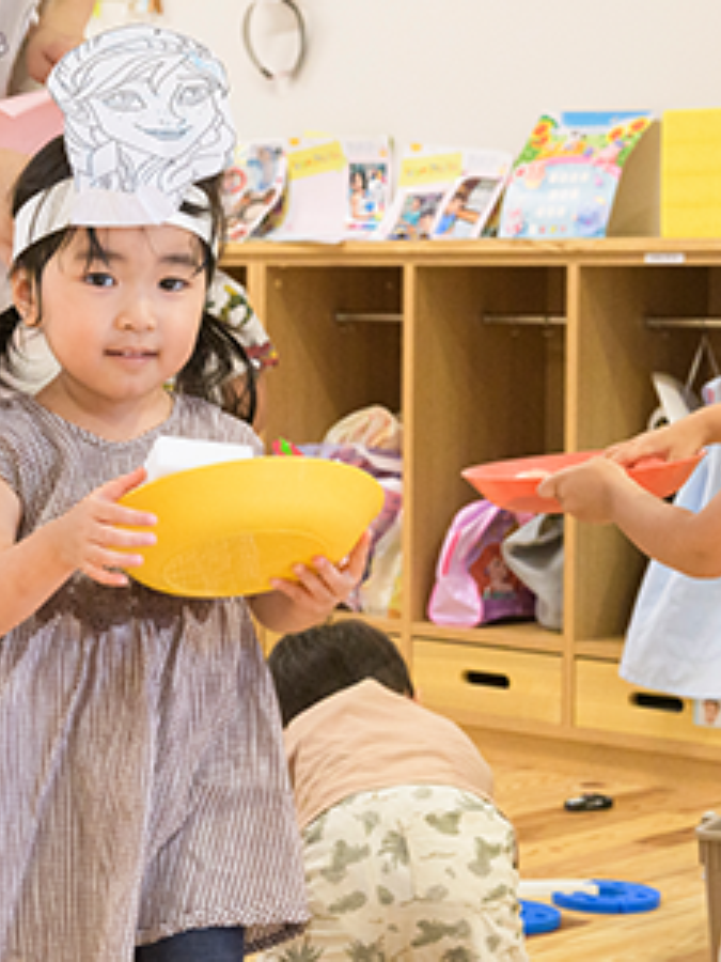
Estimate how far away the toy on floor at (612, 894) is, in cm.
259.4
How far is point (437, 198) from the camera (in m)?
3.799
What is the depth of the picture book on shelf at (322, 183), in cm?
399.6
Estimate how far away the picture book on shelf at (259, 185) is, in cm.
405.9
